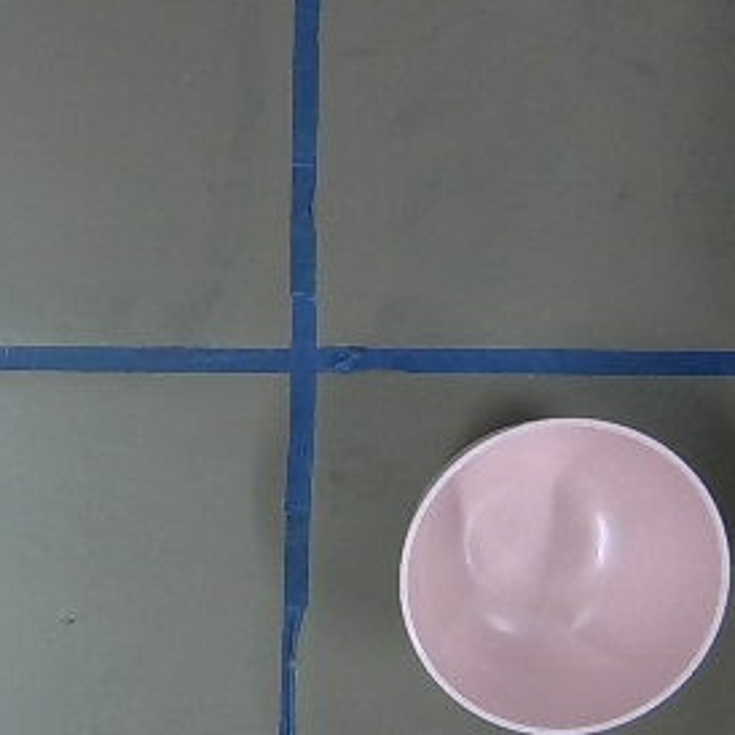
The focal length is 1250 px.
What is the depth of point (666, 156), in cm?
48.0
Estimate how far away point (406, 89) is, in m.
0.477
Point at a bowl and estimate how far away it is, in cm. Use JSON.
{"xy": [567, 553], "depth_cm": 50.4}
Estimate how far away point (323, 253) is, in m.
0.487
